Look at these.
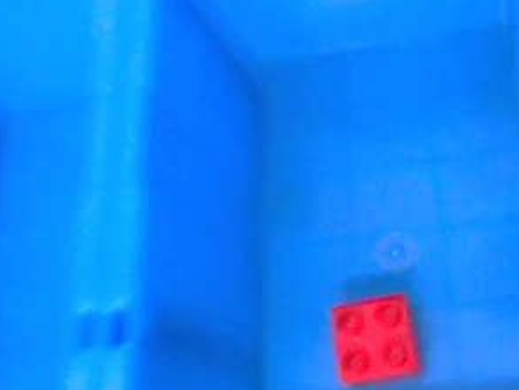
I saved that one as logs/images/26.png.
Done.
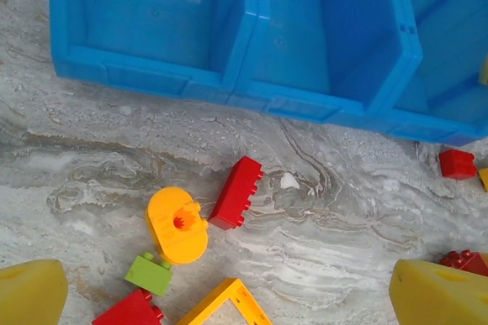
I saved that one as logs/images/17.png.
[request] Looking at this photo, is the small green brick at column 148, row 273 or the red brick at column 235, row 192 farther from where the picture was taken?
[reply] the red brick
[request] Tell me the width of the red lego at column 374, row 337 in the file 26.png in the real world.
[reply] 0.032 metres
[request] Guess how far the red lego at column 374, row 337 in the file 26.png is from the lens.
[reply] 0.278 metres
